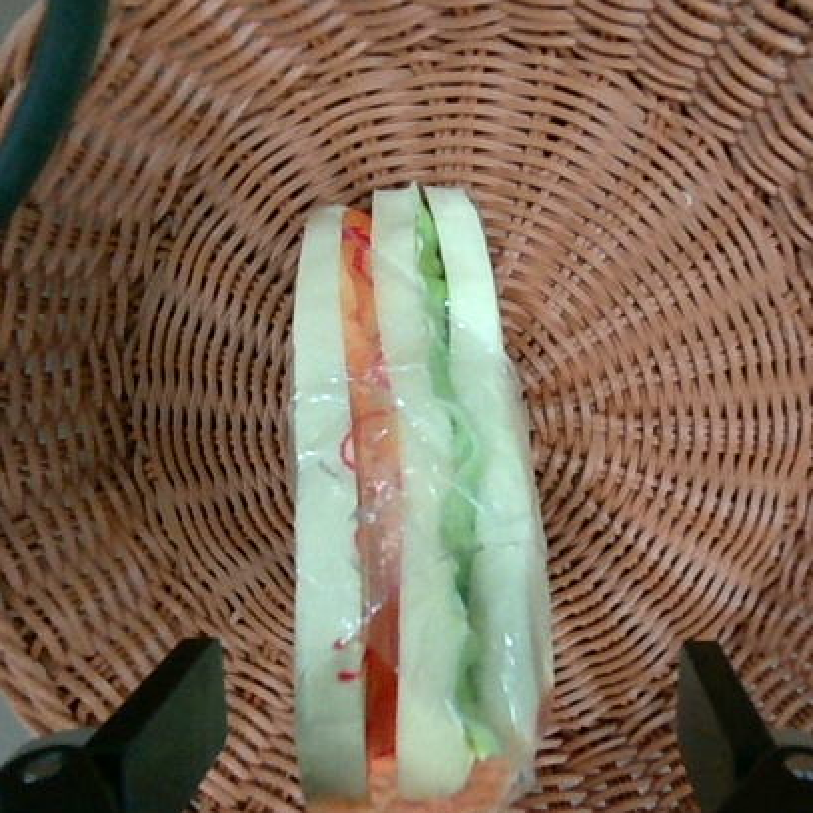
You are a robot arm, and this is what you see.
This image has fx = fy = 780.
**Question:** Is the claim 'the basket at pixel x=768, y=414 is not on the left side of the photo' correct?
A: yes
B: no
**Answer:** A

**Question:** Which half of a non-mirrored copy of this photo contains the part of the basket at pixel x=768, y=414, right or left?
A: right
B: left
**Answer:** A

